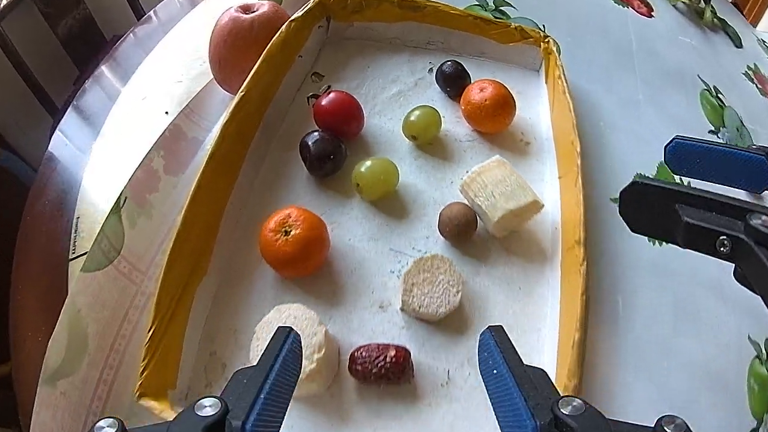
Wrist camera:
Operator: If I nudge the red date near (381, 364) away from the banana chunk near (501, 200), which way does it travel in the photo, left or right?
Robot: left
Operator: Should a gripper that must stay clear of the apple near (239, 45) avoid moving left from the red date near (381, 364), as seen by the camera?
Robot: yes
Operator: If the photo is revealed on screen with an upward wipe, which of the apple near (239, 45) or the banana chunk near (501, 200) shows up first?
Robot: the banana chunk
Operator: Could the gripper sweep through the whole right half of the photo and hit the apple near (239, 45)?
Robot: no
